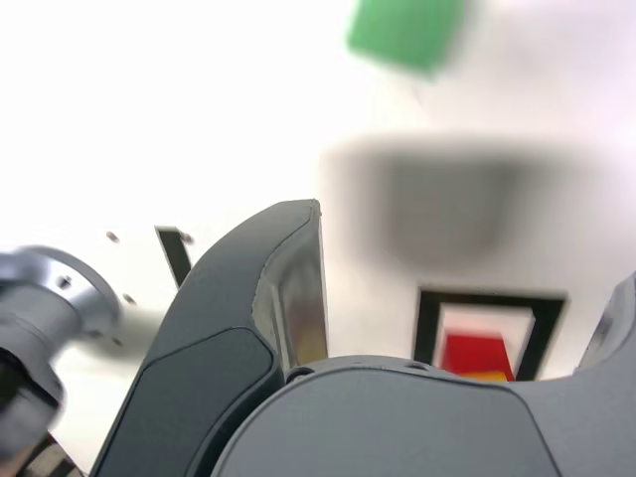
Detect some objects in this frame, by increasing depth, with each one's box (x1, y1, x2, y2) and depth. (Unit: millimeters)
yellow block: [460, 371, 508, 382]; 255 mm
red block: [441, 332, 515, 382]; 272 mm

